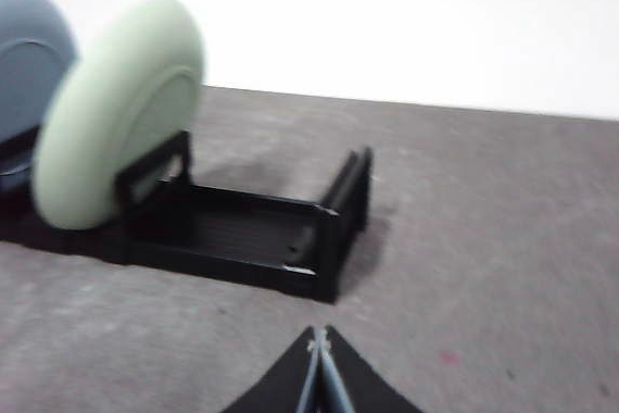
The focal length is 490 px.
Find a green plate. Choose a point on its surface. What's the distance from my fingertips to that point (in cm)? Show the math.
Where the fingertips would meet: at (319, 338), depth: about 13.4 cm
Green plate: at (117, 109), depth: about 32.2 cm
Forward = object depth - fingertip depth = 32.2 - 13.4 = 18.8 cm
Right of the fingertips: about -13.2 cm
Down from the fingertips: about -11.4 cm
Straight-line distance = sqrt(forward^2 + right^2 + down^2) = sqrt(18.8^2 + (-13.2)^2 + (-11.4)^2) = 25.6 cm
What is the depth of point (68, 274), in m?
0.387
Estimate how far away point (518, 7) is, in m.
0.661
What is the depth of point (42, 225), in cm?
40.4
